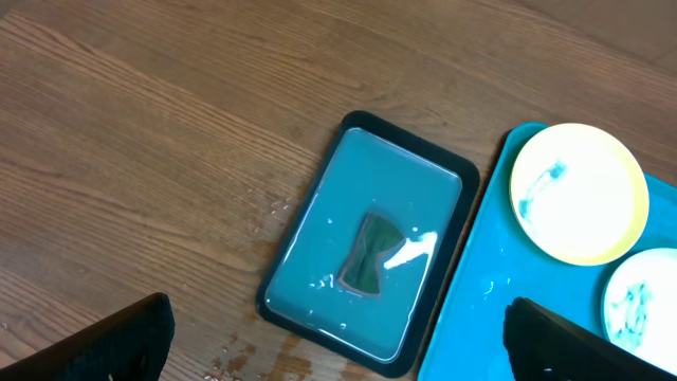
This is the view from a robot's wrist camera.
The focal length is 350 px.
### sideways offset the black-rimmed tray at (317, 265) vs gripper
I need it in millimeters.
left by 26

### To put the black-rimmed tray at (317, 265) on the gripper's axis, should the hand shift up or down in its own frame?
down

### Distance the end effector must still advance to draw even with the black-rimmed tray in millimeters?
262

